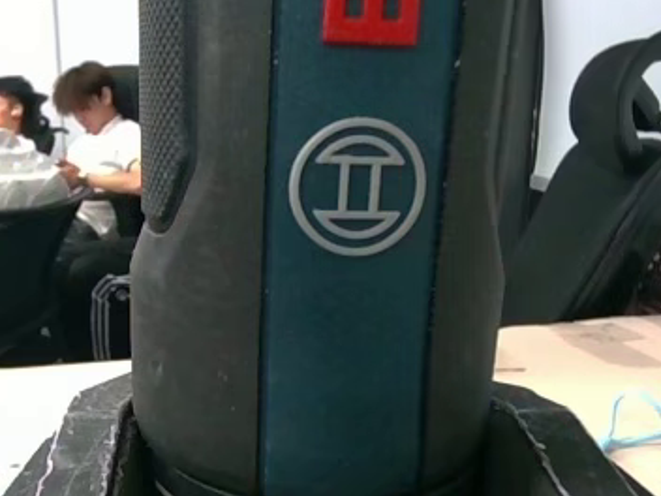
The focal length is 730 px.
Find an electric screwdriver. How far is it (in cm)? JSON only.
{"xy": [329, 6], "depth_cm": 5.8}
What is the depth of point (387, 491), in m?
0.069
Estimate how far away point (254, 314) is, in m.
0.065
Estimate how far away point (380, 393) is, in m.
0.066
